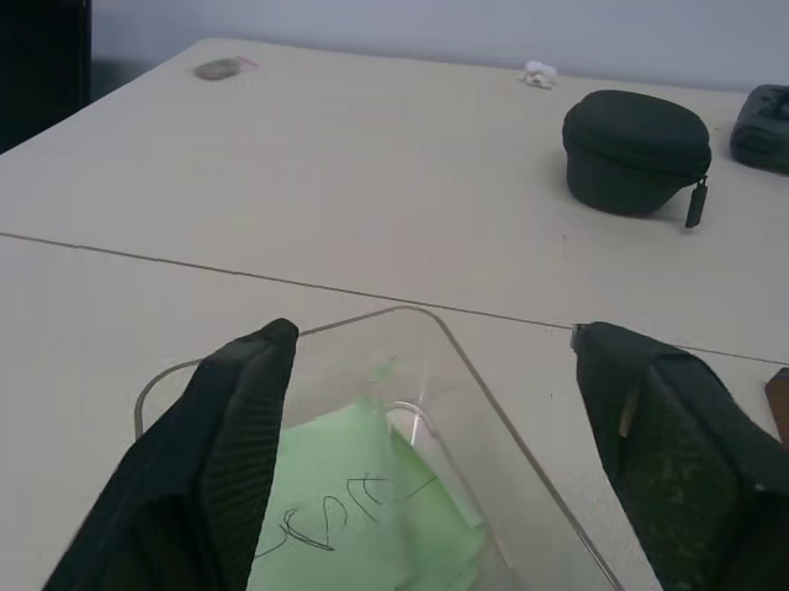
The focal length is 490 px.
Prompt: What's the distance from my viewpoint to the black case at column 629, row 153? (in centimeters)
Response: ~30.8 centimetres

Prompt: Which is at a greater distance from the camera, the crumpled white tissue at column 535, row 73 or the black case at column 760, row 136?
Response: The crumpled white tissue

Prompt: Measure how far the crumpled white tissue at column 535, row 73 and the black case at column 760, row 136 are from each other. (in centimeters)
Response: ~22.9 centimetres

